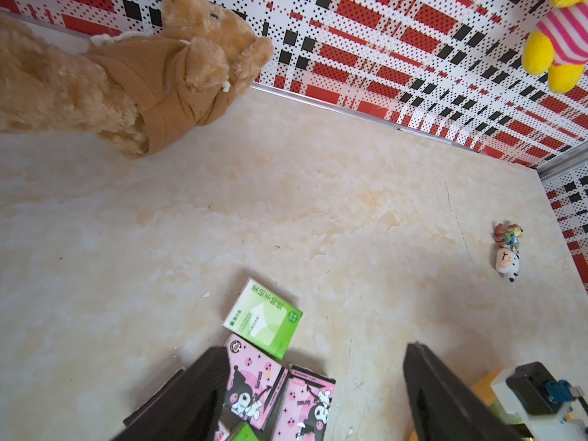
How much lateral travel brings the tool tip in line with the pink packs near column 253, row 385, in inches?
To line the gripper up with the pink packs near column 253, row 385, it needs to move 2.4 inches to the left.
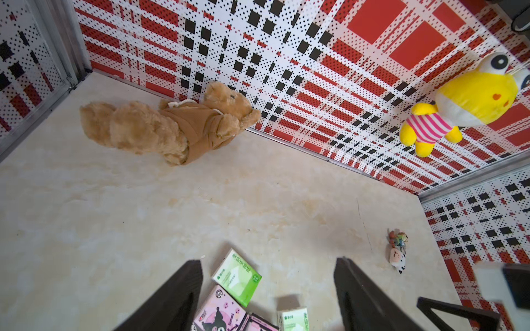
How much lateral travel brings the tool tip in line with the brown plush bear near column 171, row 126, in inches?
To line the gripper up with the brown plush bear near column 171, row 126, it needs to move 6.0 inches to the left.
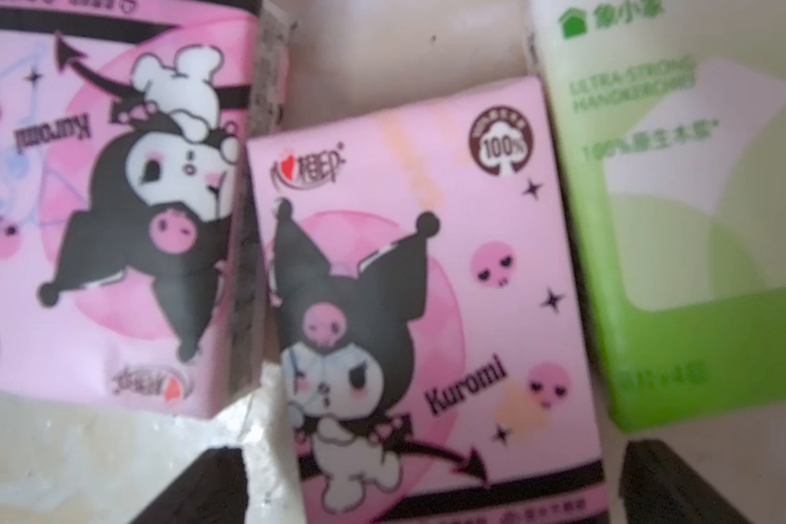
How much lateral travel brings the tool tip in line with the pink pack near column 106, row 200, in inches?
To line the gripper up with the pink pack near column 106, row 200, it needs to move 2.2 inches to the left.
